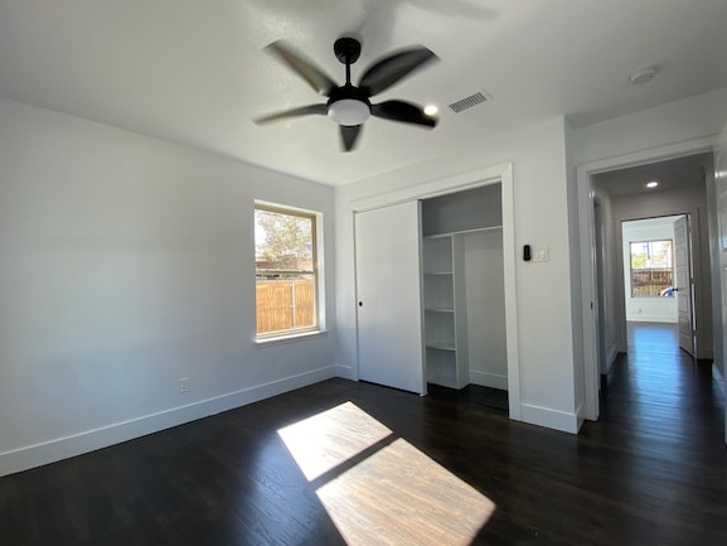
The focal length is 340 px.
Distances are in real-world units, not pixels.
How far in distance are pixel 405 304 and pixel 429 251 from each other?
873 millimetres

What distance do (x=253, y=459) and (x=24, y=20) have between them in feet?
9.24

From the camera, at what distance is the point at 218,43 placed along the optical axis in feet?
6.13

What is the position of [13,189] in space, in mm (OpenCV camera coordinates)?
(-2428, -578, 2445)

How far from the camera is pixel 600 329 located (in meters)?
3.91

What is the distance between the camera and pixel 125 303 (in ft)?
9.45

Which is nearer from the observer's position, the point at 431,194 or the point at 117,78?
the point at 117,78

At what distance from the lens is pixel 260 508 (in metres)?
1.91

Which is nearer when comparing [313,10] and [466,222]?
[313,10]

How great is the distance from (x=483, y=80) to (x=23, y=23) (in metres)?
2.52

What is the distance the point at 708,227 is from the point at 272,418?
6.19 m

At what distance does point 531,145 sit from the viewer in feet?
9.44

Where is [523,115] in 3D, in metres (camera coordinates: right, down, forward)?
(1.30, -1.28, 2.69)

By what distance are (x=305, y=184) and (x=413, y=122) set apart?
257cm

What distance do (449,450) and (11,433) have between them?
3.04m

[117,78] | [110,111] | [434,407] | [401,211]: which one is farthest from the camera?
[401,211]

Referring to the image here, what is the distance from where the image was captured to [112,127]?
2853 mm

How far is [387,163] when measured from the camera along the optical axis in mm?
3742

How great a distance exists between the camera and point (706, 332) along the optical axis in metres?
4.69

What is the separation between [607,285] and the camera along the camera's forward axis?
4759mm

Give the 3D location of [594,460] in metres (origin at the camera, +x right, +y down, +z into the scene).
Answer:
(1.57, 1.27, 2.21)

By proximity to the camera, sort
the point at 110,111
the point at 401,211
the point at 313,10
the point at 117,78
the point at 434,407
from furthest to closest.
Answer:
the point at 401,211 → the point at 434,407 → the point at 110,111 → the point at 117,78 → the point at 313,10

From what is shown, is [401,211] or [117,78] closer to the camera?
[117,78]
